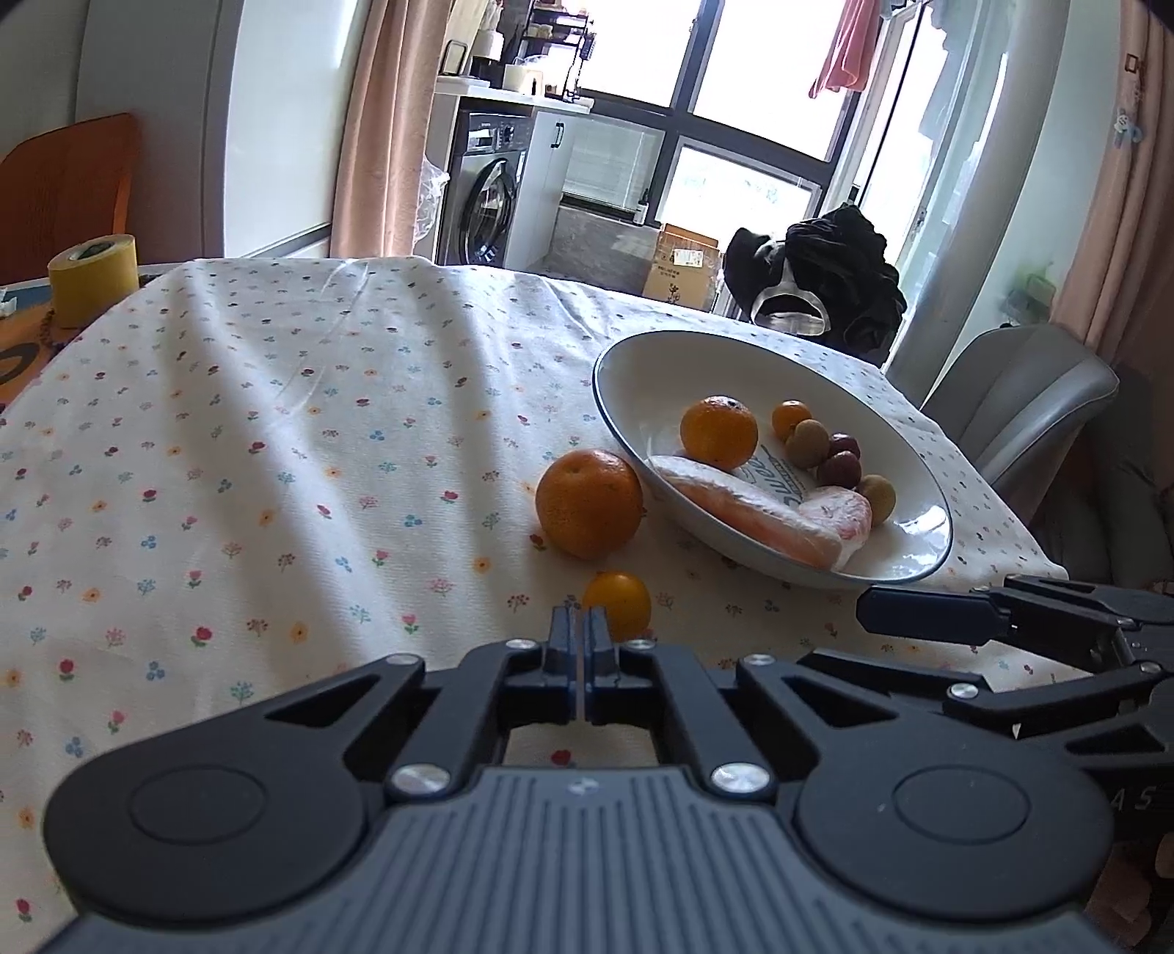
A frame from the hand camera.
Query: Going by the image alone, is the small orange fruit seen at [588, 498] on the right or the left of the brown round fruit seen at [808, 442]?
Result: left
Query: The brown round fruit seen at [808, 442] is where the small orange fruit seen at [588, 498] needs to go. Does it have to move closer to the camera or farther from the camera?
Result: farther
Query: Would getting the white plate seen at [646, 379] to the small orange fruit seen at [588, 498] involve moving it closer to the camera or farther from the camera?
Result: closer
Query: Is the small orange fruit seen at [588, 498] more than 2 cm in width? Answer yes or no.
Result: yes
